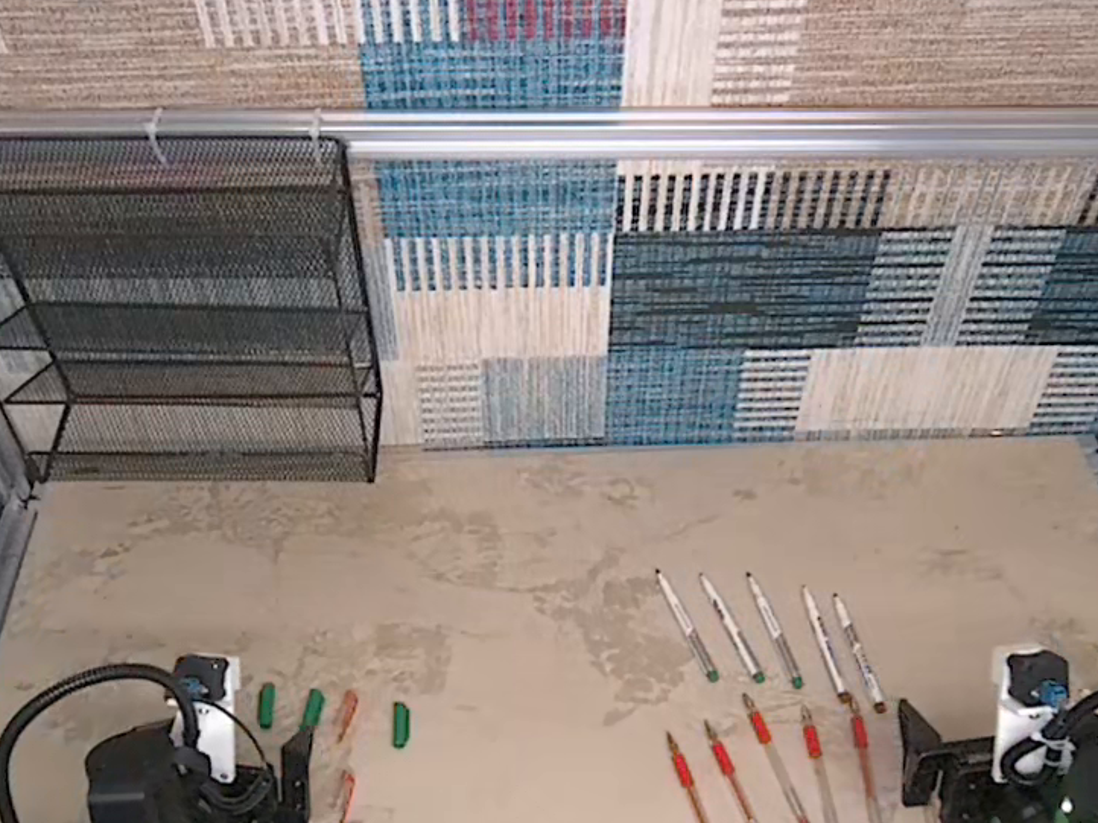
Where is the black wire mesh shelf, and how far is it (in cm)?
(216, 282), 110.3 cm
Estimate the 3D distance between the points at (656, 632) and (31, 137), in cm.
67.7
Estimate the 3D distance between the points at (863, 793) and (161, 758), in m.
0.57
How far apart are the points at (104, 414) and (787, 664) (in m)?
0.74
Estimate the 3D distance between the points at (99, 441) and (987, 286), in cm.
92.2
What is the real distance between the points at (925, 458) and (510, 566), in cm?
46.1
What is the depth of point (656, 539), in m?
1.16
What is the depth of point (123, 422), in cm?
121.6
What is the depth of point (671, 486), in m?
1.21
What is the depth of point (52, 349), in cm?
111.8
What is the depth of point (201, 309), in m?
1.11
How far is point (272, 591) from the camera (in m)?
1.12
